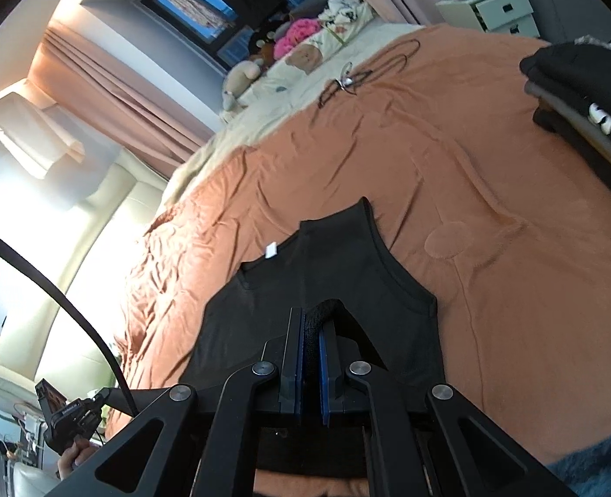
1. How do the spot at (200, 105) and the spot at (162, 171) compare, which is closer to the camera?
The spot at (200, 105).
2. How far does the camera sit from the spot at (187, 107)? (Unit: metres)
Roughly 1.49 metres.
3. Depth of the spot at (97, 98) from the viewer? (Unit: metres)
Roughly 1.20 metres.
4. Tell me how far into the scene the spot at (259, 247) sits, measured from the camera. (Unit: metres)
Roughly 0.49 metres.
